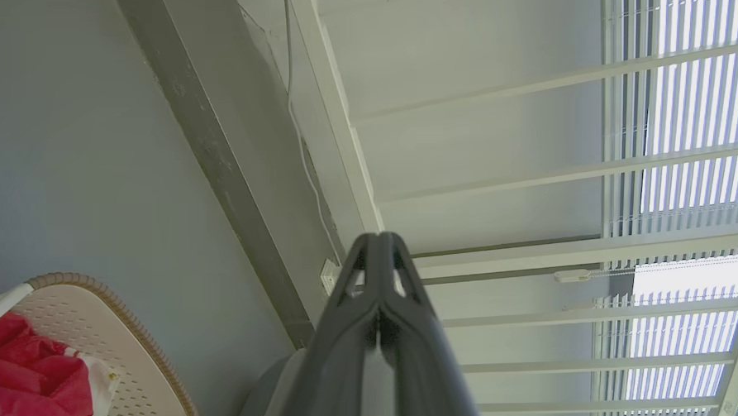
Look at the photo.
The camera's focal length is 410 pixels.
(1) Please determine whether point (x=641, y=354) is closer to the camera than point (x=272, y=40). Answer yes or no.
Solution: no
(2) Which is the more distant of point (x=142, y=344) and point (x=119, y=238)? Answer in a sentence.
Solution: I think point (x=119, y=238).
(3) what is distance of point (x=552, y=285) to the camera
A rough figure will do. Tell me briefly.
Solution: Somewhere near 105 cm.
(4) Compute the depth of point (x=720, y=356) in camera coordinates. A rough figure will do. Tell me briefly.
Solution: Depth: 97 cm.
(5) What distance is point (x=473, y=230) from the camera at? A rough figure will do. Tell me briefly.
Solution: Roughly 101 cm.
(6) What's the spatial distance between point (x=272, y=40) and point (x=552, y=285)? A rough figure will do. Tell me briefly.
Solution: About 91 cm.
